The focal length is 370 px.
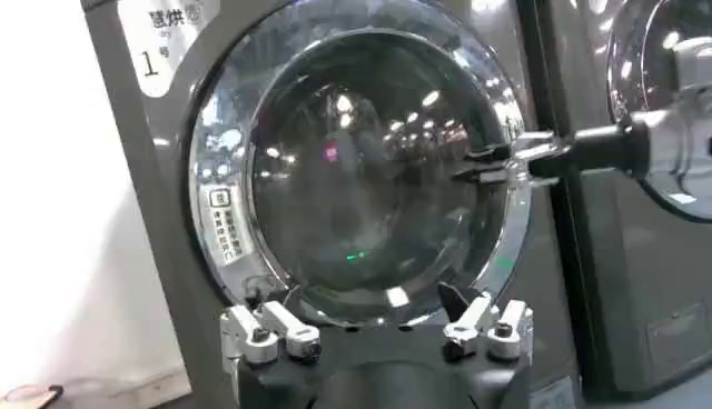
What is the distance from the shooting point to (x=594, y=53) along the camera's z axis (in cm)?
71.3

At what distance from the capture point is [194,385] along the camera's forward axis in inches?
19.91

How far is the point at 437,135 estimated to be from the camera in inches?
24.25

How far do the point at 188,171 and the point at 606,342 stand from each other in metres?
0.843

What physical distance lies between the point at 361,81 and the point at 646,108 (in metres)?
0.627

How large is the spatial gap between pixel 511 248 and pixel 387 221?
0.221m

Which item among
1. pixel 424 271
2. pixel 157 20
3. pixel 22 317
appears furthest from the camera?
pixel 22 317

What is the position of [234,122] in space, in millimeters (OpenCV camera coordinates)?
(-164, -115, 488)

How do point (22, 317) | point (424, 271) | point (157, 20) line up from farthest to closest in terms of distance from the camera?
point (22, 317) → point (424, 271) → point (157, 20)

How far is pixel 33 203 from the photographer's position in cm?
99.3

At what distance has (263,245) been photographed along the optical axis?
50.9 centimetres

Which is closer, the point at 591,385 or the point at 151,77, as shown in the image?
the point at 151,77

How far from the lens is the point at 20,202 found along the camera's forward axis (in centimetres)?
98.2

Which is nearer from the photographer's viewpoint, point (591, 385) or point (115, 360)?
point (591, 385)

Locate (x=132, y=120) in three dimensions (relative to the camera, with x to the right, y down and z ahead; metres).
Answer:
(-0.291, -0.115, 0.474)

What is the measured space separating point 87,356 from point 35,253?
318 millimetres

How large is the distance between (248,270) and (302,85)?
27.4 cm

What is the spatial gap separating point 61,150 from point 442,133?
1.046m

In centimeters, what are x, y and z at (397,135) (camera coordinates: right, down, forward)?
(6.7, -12.2, 60.4)

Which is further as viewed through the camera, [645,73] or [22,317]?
[22,317]

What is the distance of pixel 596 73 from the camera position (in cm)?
71.6

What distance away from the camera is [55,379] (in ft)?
3.282

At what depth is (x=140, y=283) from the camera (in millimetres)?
1081
